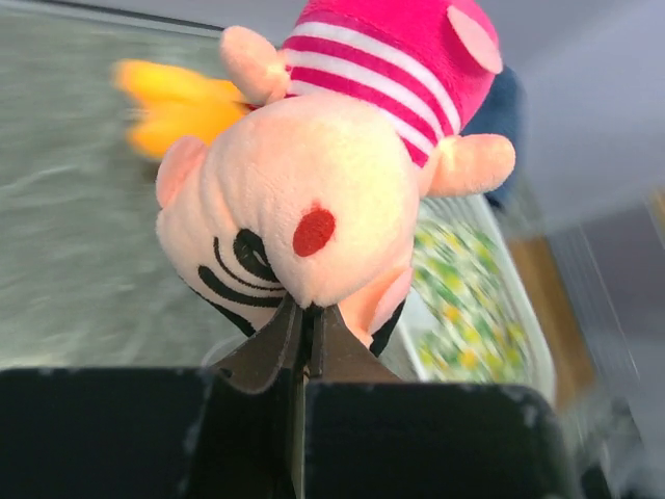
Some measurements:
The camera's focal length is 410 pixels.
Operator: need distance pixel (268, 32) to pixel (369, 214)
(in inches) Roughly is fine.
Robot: 20 in.
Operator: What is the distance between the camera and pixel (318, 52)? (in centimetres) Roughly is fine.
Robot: 16 cm.
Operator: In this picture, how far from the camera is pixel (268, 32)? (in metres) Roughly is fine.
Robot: 0.54 m.
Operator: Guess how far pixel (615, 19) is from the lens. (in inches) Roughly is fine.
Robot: 28 in.
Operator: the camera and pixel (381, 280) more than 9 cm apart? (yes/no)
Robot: Yes.
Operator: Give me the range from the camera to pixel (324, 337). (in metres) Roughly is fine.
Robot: 0.10 m.
